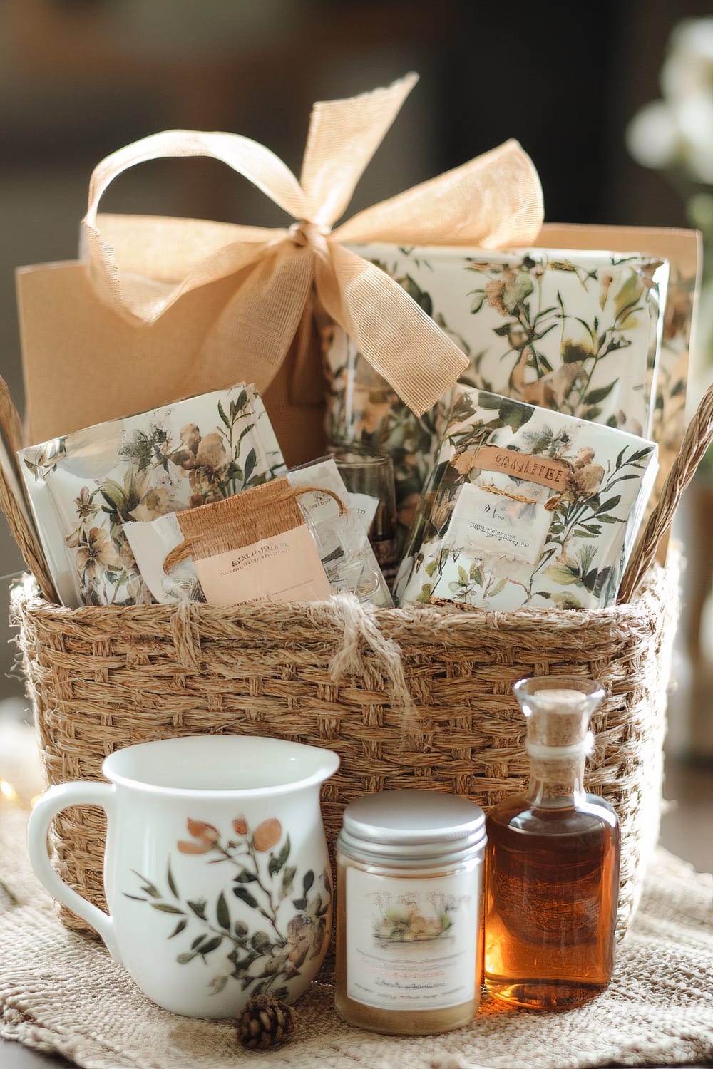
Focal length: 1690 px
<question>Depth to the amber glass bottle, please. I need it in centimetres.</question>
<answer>61.9</answer>
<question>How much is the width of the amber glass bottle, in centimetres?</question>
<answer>4.9</answer>
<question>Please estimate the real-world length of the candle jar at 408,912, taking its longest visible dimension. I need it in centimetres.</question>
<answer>8.8</answer>
